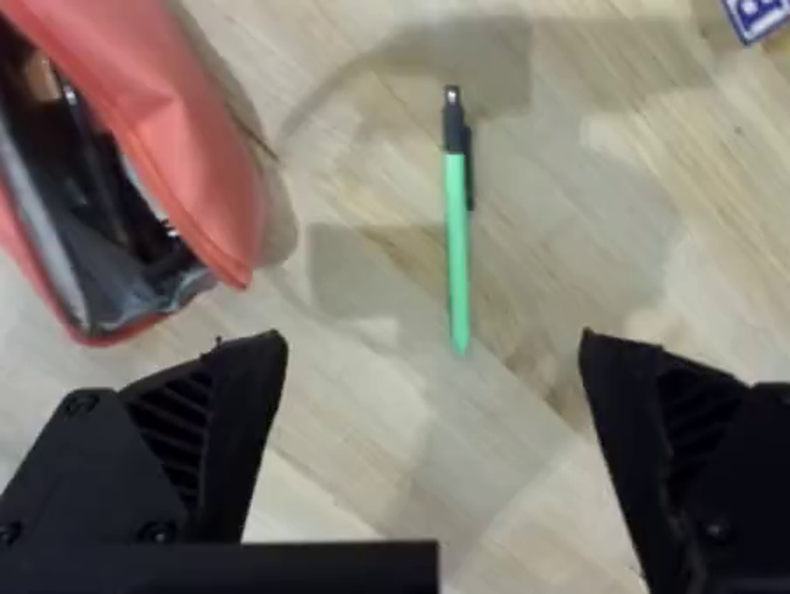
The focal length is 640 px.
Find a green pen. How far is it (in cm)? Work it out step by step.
Position in the image: (459, 169)
Endpoints: (455, 86), (463, 353)
Span in pixels = √((463 - 455)² + (353 - 86)²) = 267 px
True span ≈ 14.3 cm
Depth = focal length · true span / span in pixels = 640 · 14.3 / 267 = 34.3 cm
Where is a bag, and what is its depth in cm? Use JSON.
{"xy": [95, 148], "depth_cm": 29.1}
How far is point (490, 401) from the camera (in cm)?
38.4
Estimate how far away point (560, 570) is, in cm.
42.9
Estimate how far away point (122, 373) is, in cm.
36.8
